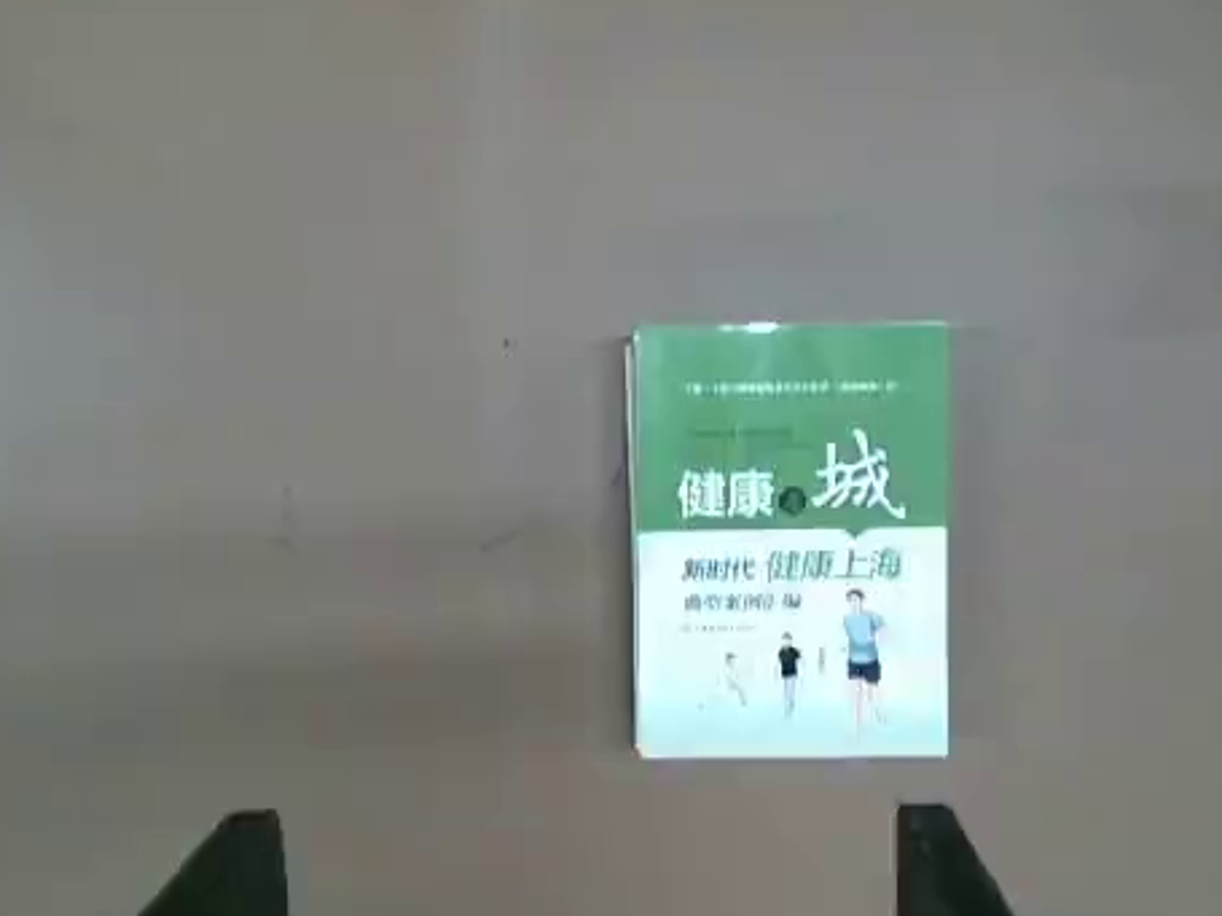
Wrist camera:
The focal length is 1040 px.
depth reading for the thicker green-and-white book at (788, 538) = 58 cm
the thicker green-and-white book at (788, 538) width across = 17 cm
